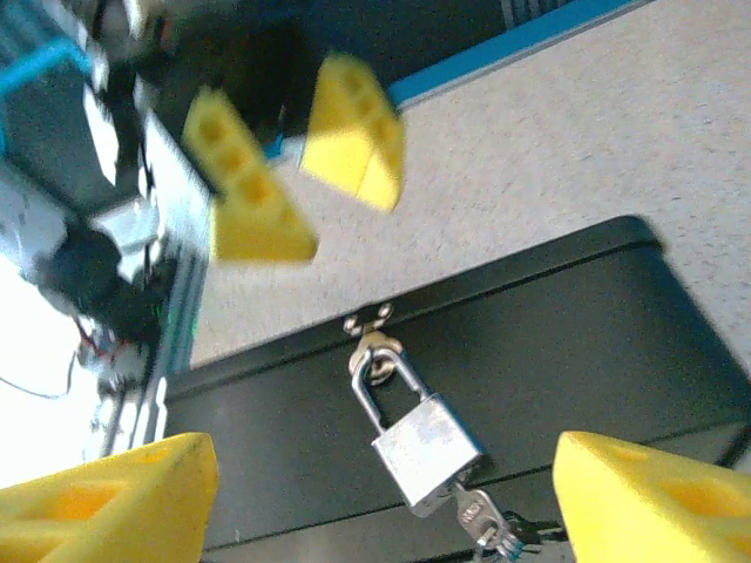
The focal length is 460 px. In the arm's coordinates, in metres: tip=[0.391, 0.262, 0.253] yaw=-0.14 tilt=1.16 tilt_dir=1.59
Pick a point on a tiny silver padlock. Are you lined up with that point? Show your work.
Tiny silver padlock: at (425, 452)
Going straight down, the gripper lands at: (458, 524)
Gap right in the image ≈ -0.006 m
Gap up in the image ≈ 0.019 m
Image right, in the arm's axes = (cos(yaw), sin(yaw)) = (cos(-0.14), sin(-0.14)) = (0.990, -0.140)
Image up, in the arm's axes = (-sin(yaw), cos(yaw)) = (0.140, 0.990)
Move = gap right × image right + gap up × image up = -0.006 × (0.990, -0.140) + 0.019 × (0.140, 0.990) = (-0.003, 0.020) m
Target = tip + move = (0.391, 0.262) + (-0.003, 0.020) = (0.388, 0.282) m
Distance to move = √((-0.003)² + 0.020²) = 0.02022 m
Lined up (within 0.02 m)? 0.02022 ≥ 0.02, so no
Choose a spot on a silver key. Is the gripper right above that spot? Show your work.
Silver key: at (481, 517)
Going straight down, the gripper lands at: (458, 524)
Gap right in the image ≈ 0.008 m
Gap up in the image ≈ 0.001 m
Image right, in the arm's axes = (cos(yaw), sin(yaw)) = (cos(-0.14), sin(-0.14)) = (0.990, -0.140)
Image up, in the arm's axes = (-sin(yaw), cos(yaw)) = (0.140, 0.990)
Move = gap right × image right + gap up × image up = 0.008 × (0.990, -0.140) + 0.001 × (0.140, 0.990) = (0.008, 0.000) m
Target = tip + move = (0.391, 0.262) + (0.008, 0.000) = (0.399, 0.262) m
Distance to move = √(0.008² + 0.000²) = 0.008 m
Lined up (within 0.02 m)? 0.008 < 0.02, so yes
